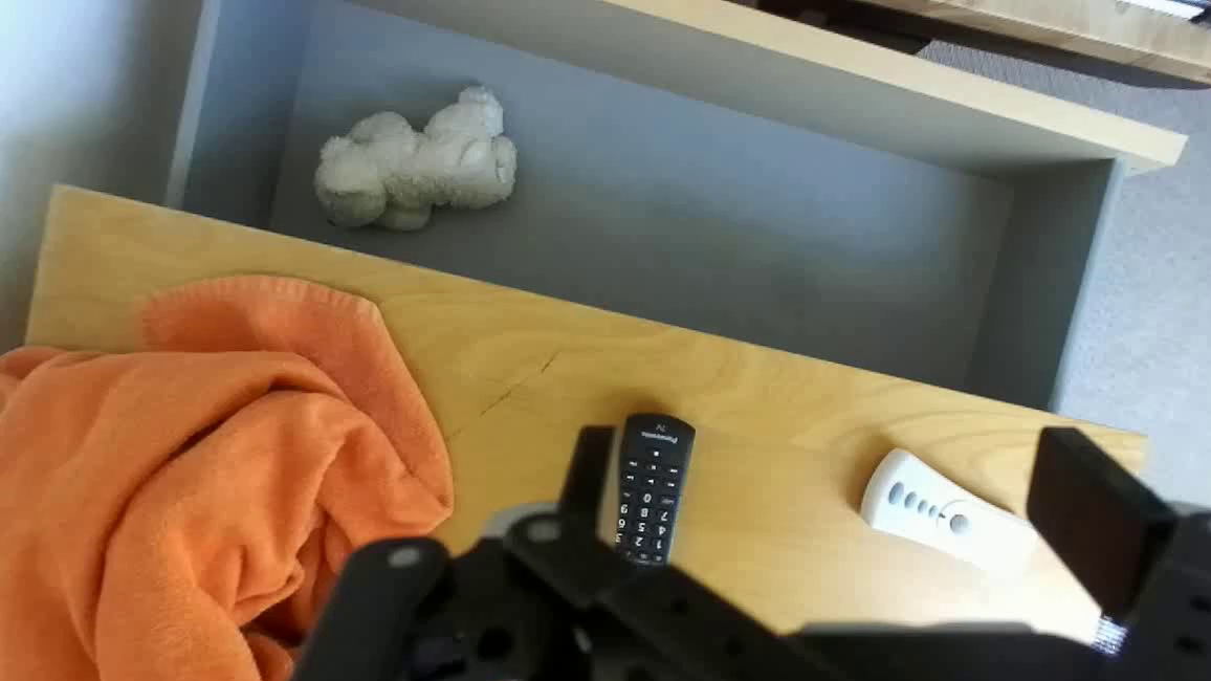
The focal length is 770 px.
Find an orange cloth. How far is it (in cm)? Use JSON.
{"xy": [216, 457], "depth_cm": 43.5}
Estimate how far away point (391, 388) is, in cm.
52.3
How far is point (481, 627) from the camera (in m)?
0.113
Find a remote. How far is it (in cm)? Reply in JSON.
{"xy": [919, 506], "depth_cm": 55.1}
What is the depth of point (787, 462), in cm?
57.3
